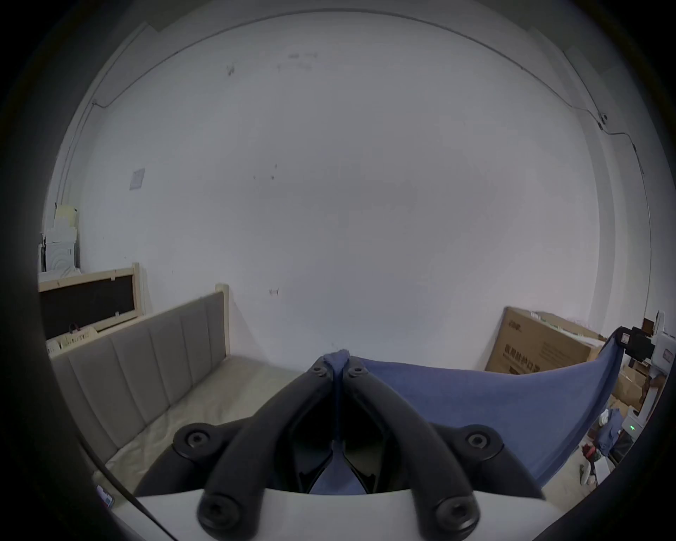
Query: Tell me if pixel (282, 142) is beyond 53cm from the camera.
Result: Yep.
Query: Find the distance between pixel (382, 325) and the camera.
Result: Approx. 91.1cm.
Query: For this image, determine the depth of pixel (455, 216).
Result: Approx. 82.8cm.
